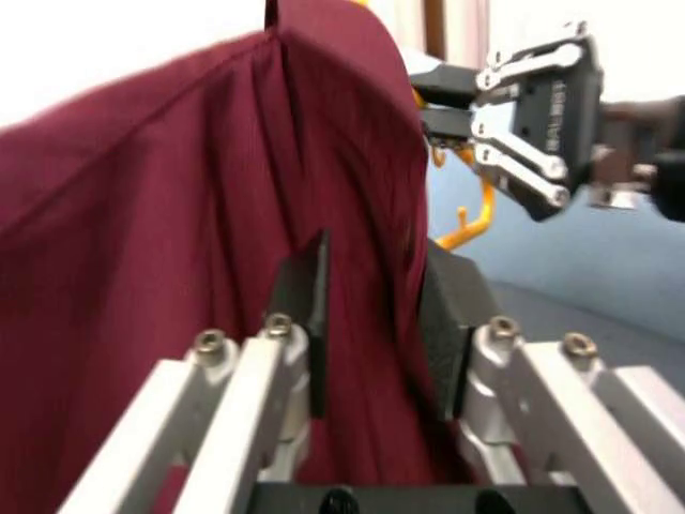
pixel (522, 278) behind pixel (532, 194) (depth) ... 16.8 inches
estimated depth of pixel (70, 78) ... 19.8 inches
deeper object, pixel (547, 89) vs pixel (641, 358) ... pixel (641, 358)
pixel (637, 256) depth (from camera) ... 18.8 inches
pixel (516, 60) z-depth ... 8.5 inches
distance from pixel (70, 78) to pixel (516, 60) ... 23.1 inches
